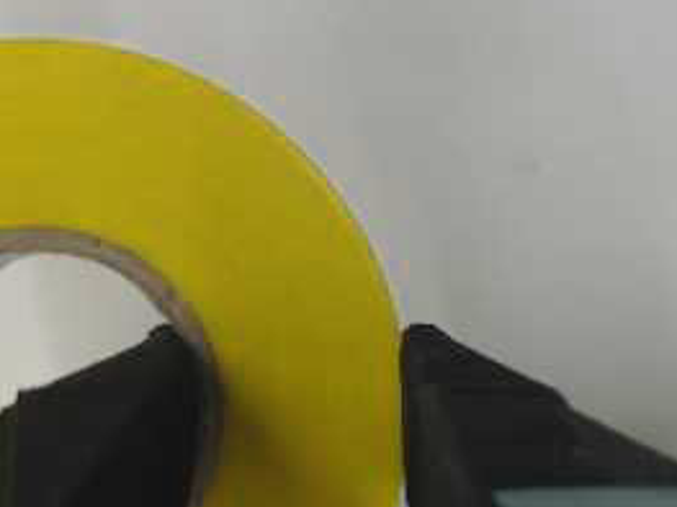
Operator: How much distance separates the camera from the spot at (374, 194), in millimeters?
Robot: Around 251 mm
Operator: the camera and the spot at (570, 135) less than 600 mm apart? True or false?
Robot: True
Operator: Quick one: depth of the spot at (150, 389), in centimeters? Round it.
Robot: Around 13 cm
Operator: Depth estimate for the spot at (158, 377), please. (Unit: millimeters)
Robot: Around 133 mm
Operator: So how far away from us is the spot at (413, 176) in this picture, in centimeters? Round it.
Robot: Around 25 cm
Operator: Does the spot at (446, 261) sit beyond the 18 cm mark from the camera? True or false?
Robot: True
